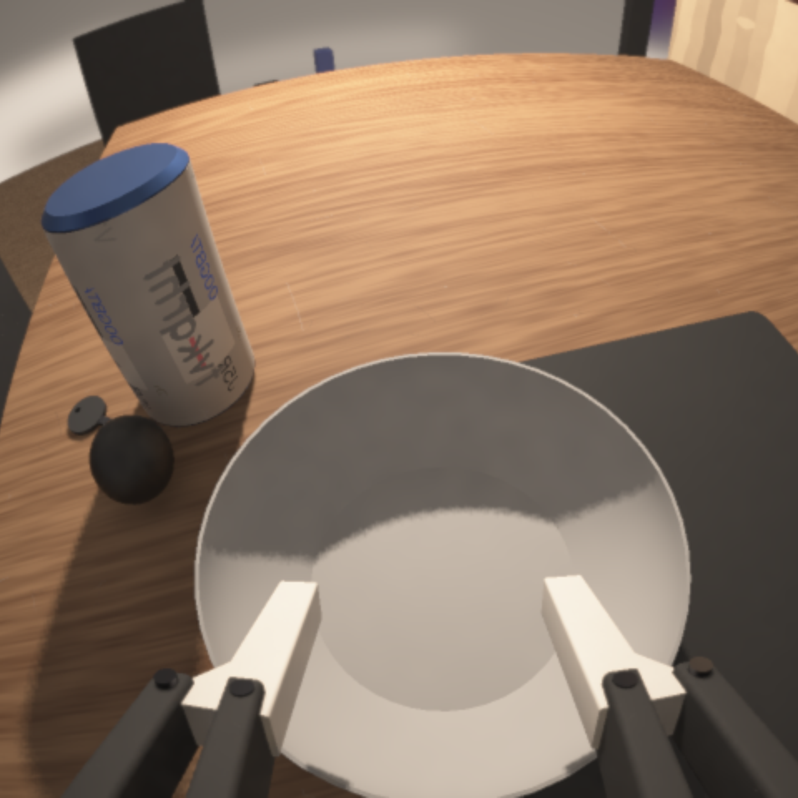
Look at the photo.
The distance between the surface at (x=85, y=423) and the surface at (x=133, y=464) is 8 cm.
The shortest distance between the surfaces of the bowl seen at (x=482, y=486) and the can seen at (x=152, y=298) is 5 cm.
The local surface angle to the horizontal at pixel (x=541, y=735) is 44°.
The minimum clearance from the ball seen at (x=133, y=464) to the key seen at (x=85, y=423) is 2 cm.
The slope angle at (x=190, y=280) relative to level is 90°.
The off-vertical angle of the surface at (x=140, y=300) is 0°.
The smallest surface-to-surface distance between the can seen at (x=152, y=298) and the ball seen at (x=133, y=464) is 1 cm.
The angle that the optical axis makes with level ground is 50°.
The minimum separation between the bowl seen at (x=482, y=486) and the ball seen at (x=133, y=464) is 5 cm.
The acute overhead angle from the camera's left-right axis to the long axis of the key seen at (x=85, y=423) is 0°.
